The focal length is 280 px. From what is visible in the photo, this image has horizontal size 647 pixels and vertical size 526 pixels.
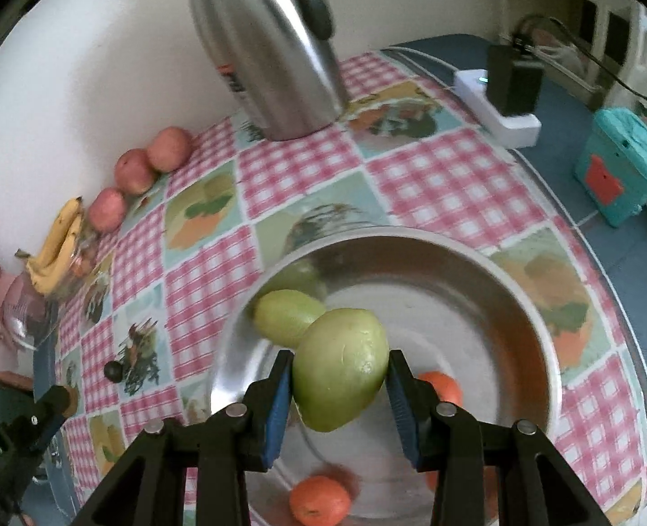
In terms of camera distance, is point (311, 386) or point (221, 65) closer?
point (311, 386)

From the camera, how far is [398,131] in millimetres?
259

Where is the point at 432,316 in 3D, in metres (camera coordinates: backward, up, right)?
(-0.180, -0.036, 0.075)

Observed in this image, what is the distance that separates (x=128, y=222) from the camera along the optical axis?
37.7 cm

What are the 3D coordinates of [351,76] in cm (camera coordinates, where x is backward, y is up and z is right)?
(-33.9, 27.4, 3.6)

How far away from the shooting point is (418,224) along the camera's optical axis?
0.213m

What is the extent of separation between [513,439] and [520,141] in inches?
10.53

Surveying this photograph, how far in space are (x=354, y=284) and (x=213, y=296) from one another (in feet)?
0.449

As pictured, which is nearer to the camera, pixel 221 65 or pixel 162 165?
pixel 221 65

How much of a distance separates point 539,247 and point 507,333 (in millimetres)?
84

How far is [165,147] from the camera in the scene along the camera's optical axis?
13.30 inches

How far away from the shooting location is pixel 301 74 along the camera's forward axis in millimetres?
240

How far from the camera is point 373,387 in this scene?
0.099m

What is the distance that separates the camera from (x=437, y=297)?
0.593 ft

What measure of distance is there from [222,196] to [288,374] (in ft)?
0.831

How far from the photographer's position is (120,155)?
1.210 ft

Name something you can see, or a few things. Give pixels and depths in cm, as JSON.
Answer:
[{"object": "round steel basin", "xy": [511, 292], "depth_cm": 13.9}, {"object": "large pale-green mango-shaped fruit", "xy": [341, 367], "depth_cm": 9.6}]
